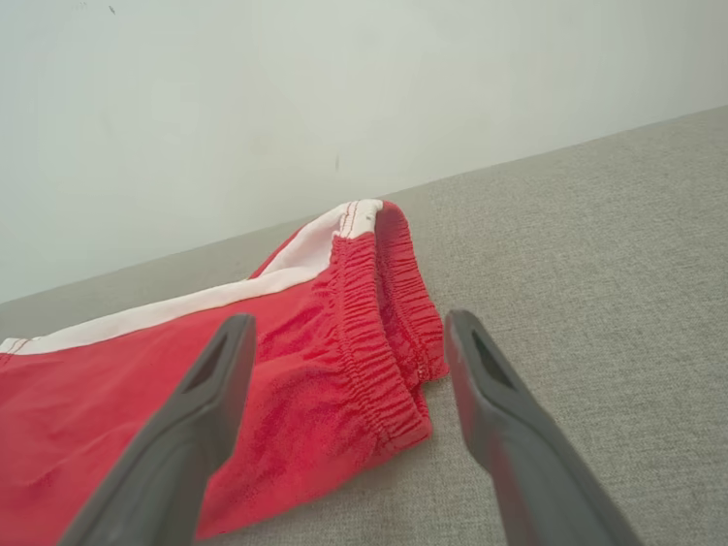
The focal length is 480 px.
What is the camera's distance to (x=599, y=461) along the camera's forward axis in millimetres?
170

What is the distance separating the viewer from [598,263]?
10.23 inches

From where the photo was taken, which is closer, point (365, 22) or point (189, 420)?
point (189, 420)

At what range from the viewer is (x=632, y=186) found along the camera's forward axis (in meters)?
0.326

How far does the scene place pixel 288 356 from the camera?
0.690 ft

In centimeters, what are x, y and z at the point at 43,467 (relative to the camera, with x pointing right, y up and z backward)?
(-15.9, -9.7, -22.7)

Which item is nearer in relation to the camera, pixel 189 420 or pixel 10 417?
pixel 189 420

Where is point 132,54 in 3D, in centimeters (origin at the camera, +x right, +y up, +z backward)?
(-28.0, 26.4, -59.8)

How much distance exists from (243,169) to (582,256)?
492 mm

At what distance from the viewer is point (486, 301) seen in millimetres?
261

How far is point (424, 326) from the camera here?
0.225 m

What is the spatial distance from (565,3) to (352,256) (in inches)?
18.55

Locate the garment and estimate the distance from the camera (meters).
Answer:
(134, 395), 0.262 meters

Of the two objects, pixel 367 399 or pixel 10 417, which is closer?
pixel 367 399

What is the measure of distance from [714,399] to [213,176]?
0.618 m

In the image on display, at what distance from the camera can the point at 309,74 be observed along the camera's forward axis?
587 mm

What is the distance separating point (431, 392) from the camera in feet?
0.728

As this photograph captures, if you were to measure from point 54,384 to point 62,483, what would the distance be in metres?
0.102
